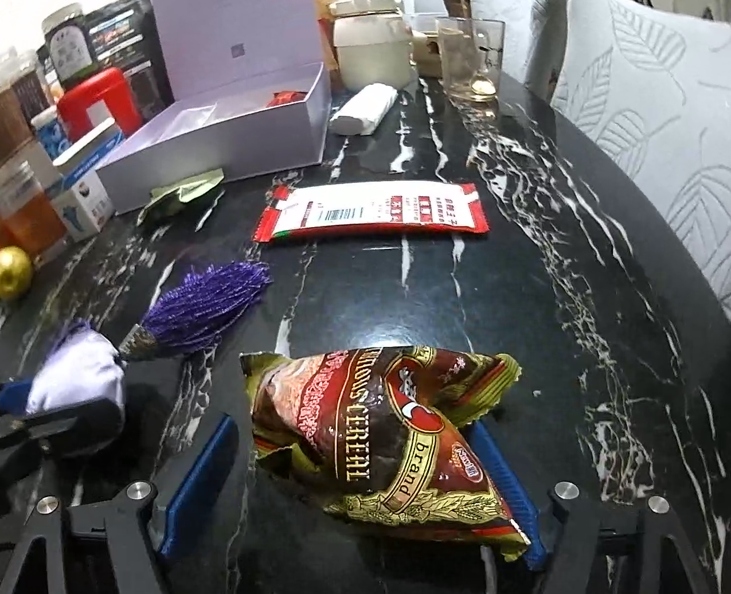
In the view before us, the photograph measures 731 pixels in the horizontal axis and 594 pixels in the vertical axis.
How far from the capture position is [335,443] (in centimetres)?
8.2

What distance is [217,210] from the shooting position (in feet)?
0.841

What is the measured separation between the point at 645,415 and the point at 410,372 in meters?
0.113

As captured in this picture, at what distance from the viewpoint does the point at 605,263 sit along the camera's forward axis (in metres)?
0.172

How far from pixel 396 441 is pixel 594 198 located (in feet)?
0.795

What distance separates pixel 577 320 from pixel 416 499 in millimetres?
123

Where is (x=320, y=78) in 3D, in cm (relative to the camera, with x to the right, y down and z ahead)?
(-4.6, -23.6, 32.5)

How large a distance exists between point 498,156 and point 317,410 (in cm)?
26.2

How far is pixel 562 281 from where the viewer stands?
16.6cm

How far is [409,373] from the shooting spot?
9.3 cm

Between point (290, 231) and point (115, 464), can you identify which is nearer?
point (115, 464)

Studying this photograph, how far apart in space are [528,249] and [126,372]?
0.768ft

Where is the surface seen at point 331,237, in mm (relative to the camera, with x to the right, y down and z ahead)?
(-21, -36, 210)

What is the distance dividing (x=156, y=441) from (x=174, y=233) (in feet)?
0.566

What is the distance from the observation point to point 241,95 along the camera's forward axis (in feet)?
1.359

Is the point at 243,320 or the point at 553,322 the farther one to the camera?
the point at 243,320

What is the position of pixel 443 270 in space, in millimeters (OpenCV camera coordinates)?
(40, -14, 180)

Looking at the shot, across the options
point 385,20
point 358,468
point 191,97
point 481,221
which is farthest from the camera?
point 191,97

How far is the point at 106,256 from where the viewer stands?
245 mm

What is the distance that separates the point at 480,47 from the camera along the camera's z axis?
1.047 ft

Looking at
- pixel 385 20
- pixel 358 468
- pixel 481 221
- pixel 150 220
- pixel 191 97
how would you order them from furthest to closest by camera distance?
1. pixel 191 97
2. pixel 385 20
3. pixel 150 220
4. pixel 481 221
5. pixel 358 468

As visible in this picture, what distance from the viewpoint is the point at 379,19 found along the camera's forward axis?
33.6cm
